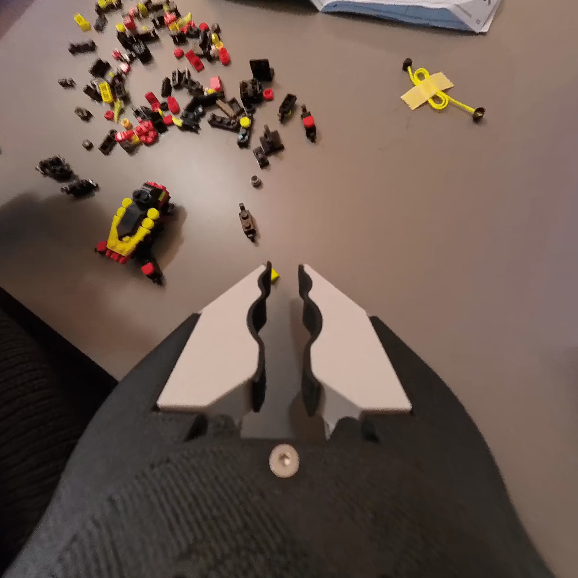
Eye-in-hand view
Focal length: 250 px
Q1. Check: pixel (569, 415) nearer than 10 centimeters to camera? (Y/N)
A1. N

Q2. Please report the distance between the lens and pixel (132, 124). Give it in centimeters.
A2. about 22.5 centimeters

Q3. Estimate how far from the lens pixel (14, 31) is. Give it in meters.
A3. about 0.280 meters

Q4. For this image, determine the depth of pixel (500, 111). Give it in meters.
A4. about 0.175 meters

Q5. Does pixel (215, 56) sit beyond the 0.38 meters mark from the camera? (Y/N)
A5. N

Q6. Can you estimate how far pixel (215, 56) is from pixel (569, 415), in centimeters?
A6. about 36.2 centimeters

